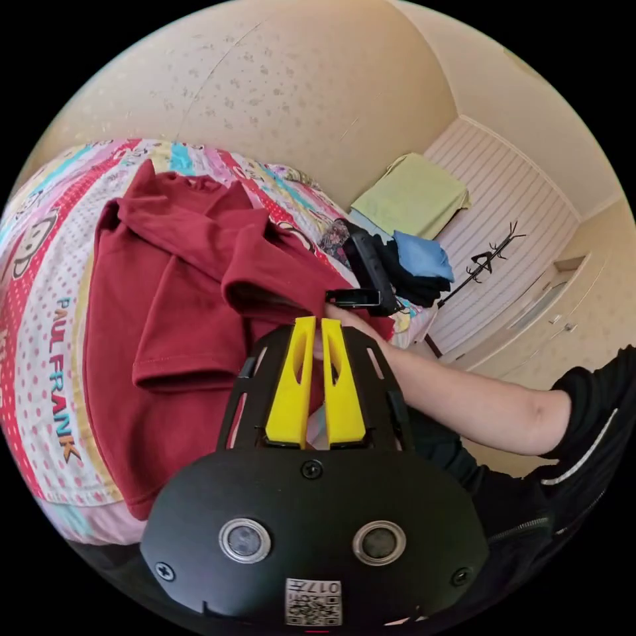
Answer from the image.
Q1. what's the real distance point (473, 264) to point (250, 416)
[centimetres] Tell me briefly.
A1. The distance is about 276.2 cm.

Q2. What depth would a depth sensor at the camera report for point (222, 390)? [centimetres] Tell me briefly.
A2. Somewhere near 15.7 cm.

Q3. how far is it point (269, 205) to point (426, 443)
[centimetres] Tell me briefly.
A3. 85.7 cm or so.

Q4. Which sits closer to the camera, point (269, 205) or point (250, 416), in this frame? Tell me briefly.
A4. point (250, 416)

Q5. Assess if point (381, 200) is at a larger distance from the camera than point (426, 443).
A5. Yes.

